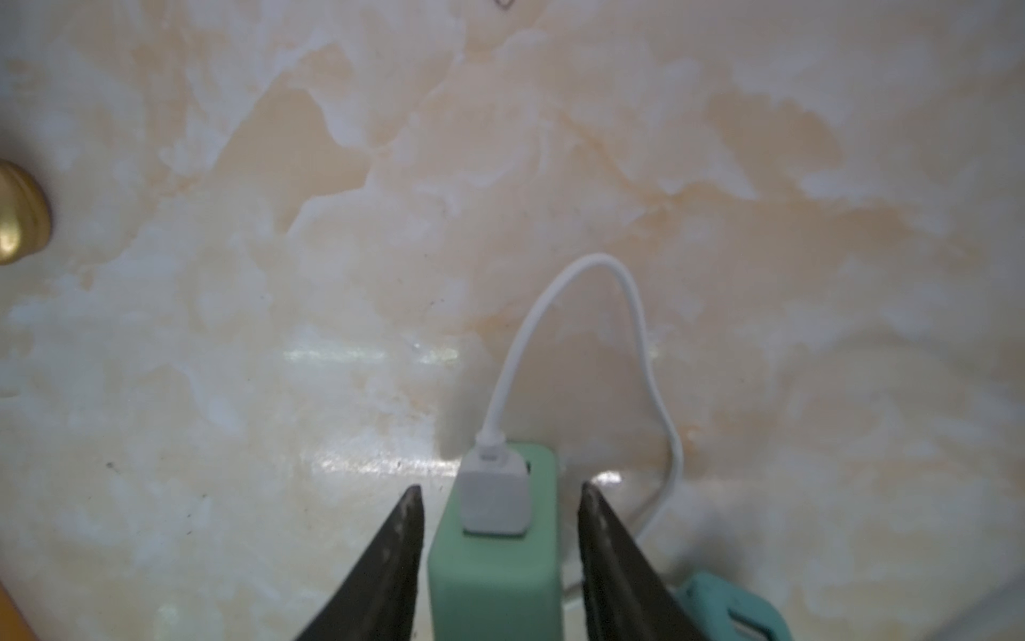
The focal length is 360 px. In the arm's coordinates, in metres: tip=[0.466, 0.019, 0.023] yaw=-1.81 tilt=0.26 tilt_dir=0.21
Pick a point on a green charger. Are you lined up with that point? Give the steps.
Green charger: pixel (493, 578)
Spot straight below the gripper: (502, 512)
Error right in the image ≈ 0.002 m
Error up in the image ≈ 0.010 m (measured parallel to the ground, though from here the point appears below the landing spot)
Image right, in the arm's axes = (cos(yaw), sin(yaw)) = (cos(-1.81), sin(-1.81)) = (-0.237, -0.972)
Image up, in the arm's axes = (-sin(yaw), cos(yaw)) = (0.972, -0.237)
Move = error right · image right + error up · image up = 0.002 · (-0.237, -0.972) + 0.010 · (0.972, -0.237) = (0.009, -0.004) m
New position = tip + move = (0.466, 0.019) + (0.009, -0.004) = (0.475, 0.015) m
Length of the move = √(0.009² + (-0.004)²) = 0.010 m
Lined up (within 0.02 m)? 0.010 < 0.02, so yes
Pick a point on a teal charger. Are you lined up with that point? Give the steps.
Teal charger: pixel (732, 612)
Spot straight below the gripper: (502, 512)
Error right in the image ≈ 0.058 m
Error up in the image ≈ -0.017 m
Image right, in the arm's axes = (cos(yaw), sin(yaw)) = (cos(-1.81), sin(-1.81)) = (-0.237, -0.972)
Image up, in the arm's axes = (-sin(yaw), cos(yaw)) = (0.972, -0.237)
Move = error right · image right + error up · image up = 0.058 · (-0.237, -0.972) + (-0.017) · (0.972, -0.237) = (-0.030, -0.052) m
New position = tip + move = (0.466, 0.019) + (-0.030, -0.052) = (0.436, -0.033) m
Length of the move = √((-0.030)² + (-0.052)²) = 0.060 m
Lined up (within 0.02 m)? 0.060 ≥ 0.02, so no
